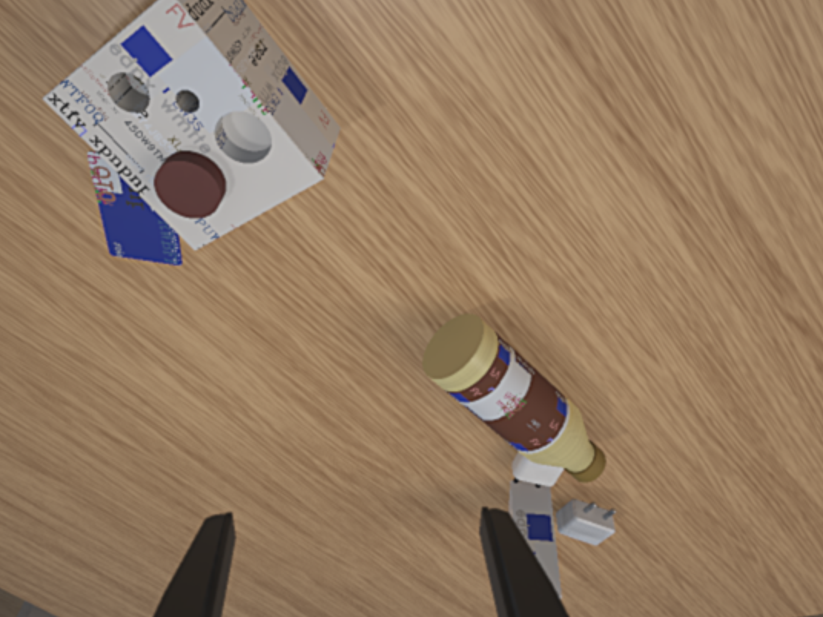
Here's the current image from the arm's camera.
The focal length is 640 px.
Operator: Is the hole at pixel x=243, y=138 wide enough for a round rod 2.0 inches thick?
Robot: nope
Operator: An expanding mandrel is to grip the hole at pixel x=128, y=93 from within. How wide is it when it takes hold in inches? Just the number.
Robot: 0.8
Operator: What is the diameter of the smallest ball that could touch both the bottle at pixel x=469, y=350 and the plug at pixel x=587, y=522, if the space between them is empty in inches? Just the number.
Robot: 3.0
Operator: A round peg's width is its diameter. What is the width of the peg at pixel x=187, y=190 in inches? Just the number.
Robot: 1.4
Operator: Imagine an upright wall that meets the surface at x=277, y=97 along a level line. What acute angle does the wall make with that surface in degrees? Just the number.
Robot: 0
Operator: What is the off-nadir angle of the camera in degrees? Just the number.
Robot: 44
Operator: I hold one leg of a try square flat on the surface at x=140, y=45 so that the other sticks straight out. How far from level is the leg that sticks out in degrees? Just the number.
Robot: 90
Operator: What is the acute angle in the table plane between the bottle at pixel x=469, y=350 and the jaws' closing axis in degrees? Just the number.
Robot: 46
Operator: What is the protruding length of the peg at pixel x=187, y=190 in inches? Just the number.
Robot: 0.4
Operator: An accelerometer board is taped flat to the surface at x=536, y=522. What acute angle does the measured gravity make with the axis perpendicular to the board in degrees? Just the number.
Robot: 90
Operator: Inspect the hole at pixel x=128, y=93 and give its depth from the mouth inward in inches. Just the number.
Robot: 0.8
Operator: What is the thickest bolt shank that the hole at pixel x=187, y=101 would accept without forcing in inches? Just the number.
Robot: 0.5
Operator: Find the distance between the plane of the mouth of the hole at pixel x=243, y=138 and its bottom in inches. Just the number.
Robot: 0.5
